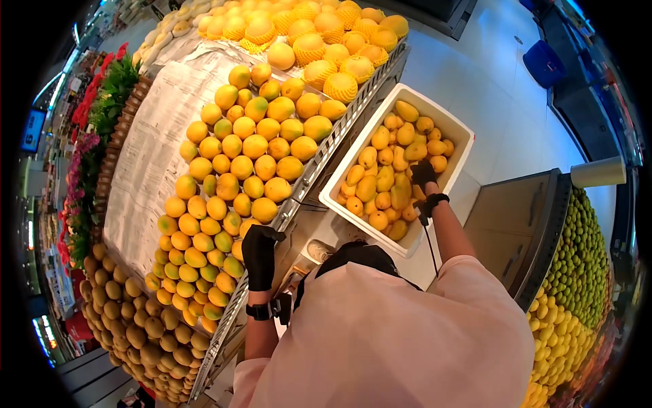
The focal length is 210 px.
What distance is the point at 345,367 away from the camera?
19.4cm

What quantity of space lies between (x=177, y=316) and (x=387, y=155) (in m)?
1.073

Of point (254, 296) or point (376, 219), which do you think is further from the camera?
point (376, 219)

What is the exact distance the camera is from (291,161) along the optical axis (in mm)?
533

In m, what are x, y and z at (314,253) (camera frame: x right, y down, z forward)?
(-0.145, 0.289, 1.488)

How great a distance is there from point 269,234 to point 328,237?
3.728 ft

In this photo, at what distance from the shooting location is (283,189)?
0.543 m

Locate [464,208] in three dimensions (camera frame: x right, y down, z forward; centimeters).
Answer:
(112.9, -4.5, 158.3)

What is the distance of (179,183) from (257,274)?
40.0 cm

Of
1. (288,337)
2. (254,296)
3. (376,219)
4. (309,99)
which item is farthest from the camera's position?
(376,219)

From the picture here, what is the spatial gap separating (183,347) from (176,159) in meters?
0.767

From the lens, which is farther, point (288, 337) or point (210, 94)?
point (210, 94)

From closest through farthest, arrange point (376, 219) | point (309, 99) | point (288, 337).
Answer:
point (288, 337) → point (309, 99) → point (376, 219)

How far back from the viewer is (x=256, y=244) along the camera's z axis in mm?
400

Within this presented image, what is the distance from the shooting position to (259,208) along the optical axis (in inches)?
21.09

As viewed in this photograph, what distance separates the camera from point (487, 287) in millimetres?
236

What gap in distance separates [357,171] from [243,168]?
1.305 ft

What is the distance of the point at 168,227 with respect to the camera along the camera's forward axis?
52.4cm

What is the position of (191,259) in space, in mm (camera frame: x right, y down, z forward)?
(-463, 149, 552)

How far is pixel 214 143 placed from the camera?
49.9cm

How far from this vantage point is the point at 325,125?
51.2 cm

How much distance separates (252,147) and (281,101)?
14.8 cm

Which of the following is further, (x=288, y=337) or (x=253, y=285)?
(x=253, y=285)
